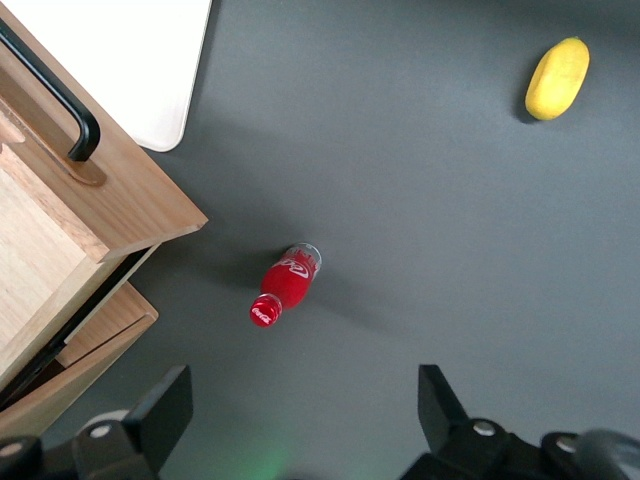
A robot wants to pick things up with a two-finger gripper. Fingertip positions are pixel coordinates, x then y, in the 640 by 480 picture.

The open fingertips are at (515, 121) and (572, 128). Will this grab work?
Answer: No

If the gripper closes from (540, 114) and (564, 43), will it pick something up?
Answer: No

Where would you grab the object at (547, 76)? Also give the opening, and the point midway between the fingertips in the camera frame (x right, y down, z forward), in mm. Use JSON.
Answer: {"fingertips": [[519, 68], [584, 91]], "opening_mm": 79, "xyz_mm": [265, -187, 445]}

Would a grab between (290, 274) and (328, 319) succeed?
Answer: No

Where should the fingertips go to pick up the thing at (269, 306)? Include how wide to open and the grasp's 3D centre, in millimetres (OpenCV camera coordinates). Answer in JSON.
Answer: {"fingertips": [[251, 289], [290, 315]], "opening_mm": 50, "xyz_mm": [-56, 64, 401]}

